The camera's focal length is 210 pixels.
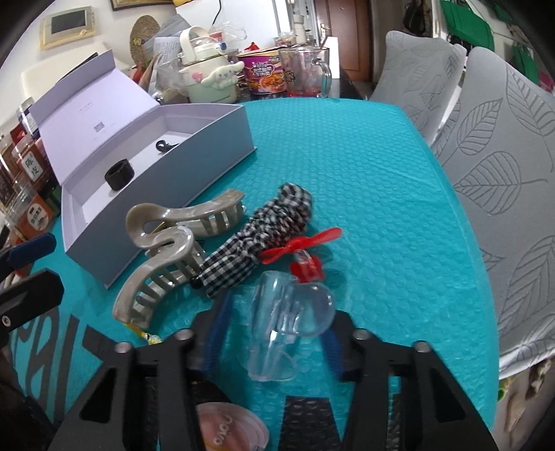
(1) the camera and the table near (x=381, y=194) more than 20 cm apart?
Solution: nope
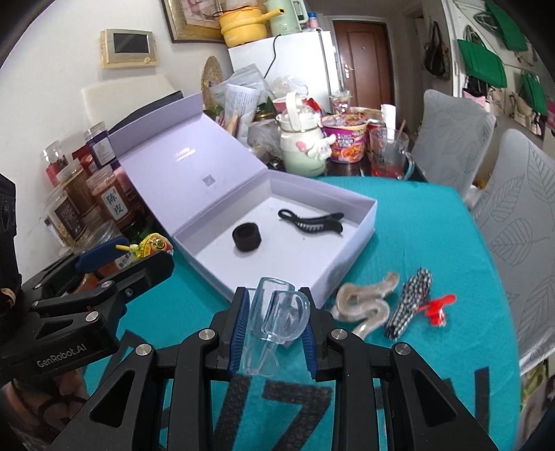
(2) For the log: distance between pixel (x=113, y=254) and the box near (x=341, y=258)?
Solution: 23.5 cm
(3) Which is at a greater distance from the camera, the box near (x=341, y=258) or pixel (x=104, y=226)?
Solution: pixel (x=104, y=226)
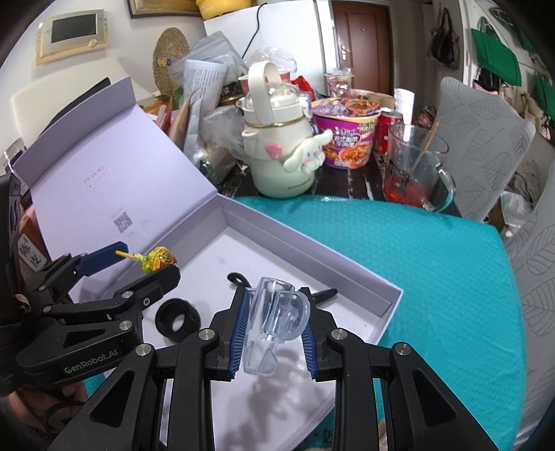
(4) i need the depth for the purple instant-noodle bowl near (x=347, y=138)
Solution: 30.3 cm
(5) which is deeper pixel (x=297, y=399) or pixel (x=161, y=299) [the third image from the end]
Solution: pixel (x=161, y=299)
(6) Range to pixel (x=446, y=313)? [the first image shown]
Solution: 9.6 cm
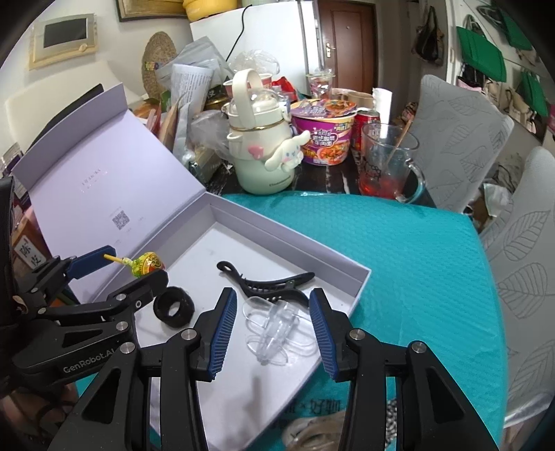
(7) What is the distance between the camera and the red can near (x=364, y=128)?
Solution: 25.6 cm
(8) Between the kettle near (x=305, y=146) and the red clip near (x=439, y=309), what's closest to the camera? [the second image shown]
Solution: the red clip
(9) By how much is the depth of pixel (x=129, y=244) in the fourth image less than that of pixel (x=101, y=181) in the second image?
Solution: 6.8 cm
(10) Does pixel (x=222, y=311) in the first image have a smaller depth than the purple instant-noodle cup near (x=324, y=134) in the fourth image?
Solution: yep
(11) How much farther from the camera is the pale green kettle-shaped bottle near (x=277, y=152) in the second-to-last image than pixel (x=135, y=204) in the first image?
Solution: 9.4 cm
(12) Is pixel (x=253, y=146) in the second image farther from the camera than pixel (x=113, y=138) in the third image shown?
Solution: yep
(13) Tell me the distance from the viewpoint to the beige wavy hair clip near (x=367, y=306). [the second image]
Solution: 19.4 cm
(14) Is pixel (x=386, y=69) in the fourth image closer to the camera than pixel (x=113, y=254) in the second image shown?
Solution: nope
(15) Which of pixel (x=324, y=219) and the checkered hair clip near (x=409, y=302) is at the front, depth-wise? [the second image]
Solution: the checkered hair clip near (x=409, y=302)
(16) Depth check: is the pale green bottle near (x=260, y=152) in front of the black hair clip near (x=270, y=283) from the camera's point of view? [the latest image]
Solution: nope
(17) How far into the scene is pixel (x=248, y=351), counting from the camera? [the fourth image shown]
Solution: 18.6 cm
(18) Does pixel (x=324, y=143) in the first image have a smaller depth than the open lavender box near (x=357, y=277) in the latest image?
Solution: nope
